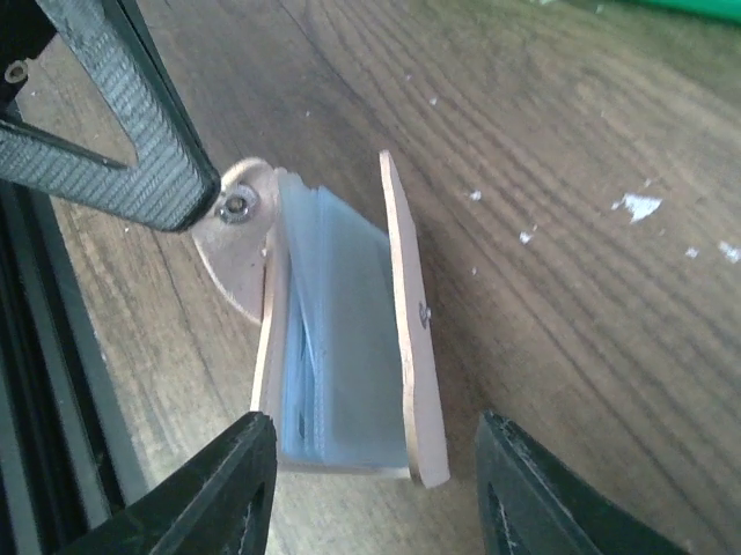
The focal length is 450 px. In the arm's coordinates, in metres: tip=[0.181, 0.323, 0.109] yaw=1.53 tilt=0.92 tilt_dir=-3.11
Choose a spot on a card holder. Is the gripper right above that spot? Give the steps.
Card holder: at (345, 380)
Going straight down, the gripper lands at: (395, 473)
Gap right in the picture ≈ -0.014 m
Gap up in the picture ≈ 0.024 m
Picture right, in the arm's axes = (cos(yaw), sin(yaw)) = (cos(1.53), sin(1.53)) = (0.041, 0.999)
Picture up, in the arm's axes = (-sin(yaw), cos(yaw)) = (-0.999, 0.041)
Move = gap right × picture right + gap up × picture up = -0.014 × (0.041, 0.999) + 0.024 × (-0.999, 0.041) = (-0.025, -0.013) m
Goal = tip + move = (0.181, 0.323) + (-0.025, -0.013) = (0.156, 0.310) m
Length of the move = √((-0.025)² + (-0.013)²) = 0.028 m
Lined up (within 0.02 m)? 0.028 ≥ 0.02, so no
